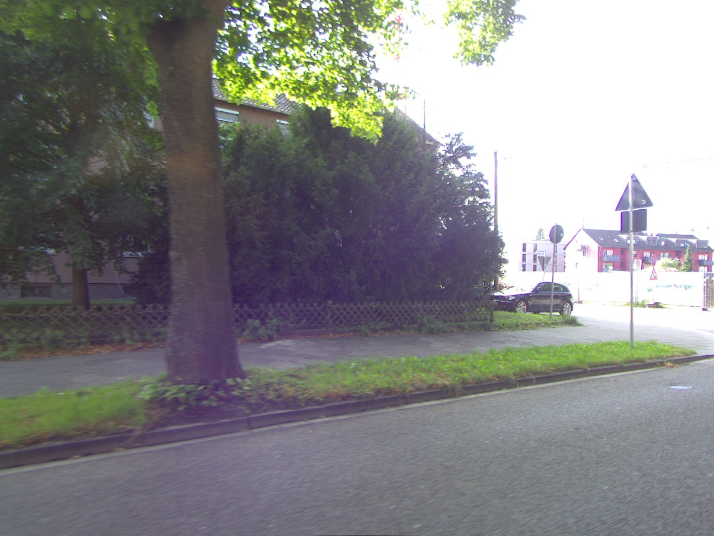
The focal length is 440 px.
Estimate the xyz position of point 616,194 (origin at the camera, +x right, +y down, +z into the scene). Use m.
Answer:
(5.57, -1.51, 9.34)

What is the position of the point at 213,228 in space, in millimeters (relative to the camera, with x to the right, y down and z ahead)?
(-1560, -420, 4828)

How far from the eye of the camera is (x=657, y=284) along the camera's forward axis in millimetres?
25354

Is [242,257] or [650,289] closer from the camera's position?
[242,257]

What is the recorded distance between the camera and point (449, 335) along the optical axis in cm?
1005

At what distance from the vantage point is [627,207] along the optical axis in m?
9.06

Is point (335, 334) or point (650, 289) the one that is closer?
point (335, 334)

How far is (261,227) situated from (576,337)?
26.3ft

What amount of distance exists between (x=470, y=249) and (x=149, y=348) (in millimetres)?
8579

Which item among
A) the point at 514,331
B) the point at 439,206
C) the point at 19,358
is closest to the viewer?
the point at 19,358

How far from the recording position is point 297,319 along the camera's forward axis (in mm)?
9570

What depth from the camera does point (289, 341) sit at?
867cm

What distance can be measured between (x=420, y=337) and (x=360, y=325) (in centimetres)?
143

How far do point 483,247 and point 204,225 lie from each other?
9.81 metres

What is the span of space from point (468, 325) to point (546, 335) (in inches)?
76.1

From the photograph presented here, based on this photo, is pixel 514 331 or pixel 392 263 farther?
pixel 392 263

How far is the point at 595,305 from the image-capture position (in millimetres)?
23718

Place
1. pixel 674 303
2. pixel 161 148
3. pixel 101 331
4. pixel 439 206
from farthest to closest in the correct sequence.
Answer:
pixel 674 303, pixel 439 206, pixel 101 331, pixel 161 148

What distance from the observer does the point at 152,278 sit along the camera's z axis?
10710 mm

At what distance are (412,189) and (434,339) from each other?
4.76 meters

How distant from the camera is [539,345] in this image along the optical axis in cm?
848

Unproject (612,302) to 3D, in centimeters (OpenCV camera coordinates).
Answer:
(1542, 198, 2621)

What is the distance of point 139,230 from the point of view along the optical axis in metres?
10.6
